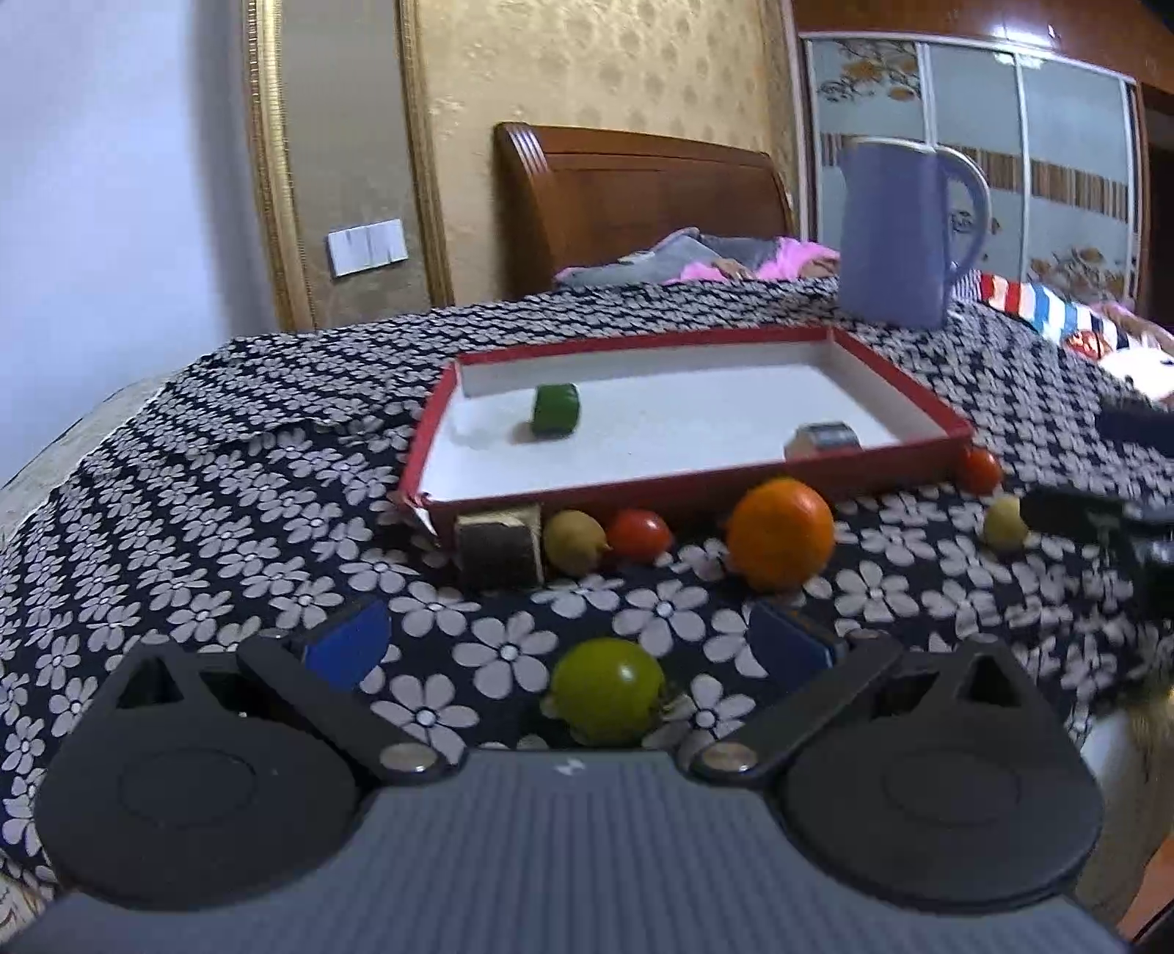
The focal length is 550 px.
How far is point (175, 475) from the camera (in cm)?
35.5
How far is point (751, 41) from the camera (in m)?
2.037
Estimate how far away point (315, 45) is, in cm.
74.0
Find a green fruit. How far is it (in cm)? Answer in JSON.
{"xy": [605, 687], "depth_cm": 14.8}
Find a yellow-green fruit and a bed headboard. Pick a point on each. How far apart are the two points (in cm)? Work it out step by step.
Yellow-green fruit: pixel (572, 538), depth ≈ 23.3 cm
Bed headboard: pixel (580, 197), depth ≈ 133.1 cm
Offset in the image plane ≈ 75.0 cm
Depth offset = 133.1 - 23.3 = 109.8 cm
Straight-line distance = sqrt(offset in the image plane^2 + depth offset^2) = sqrt(75.0^2 + 109.8^2) = 133.0 cm
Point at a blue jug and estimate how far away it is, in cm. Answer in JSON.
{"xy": [899, 276], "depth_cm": 53.0}
